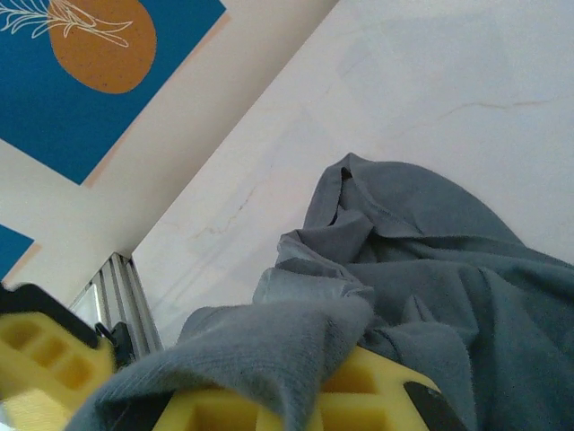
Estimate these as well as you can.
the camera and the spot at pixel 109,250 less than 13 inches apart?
no
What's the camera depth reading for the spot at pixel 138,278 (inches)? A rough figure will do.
23 inches
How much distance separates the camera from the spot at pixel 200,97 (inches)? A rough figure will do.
26 inches
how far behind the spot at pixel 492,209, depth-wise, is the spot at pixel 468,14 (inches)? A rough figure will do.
5 inches
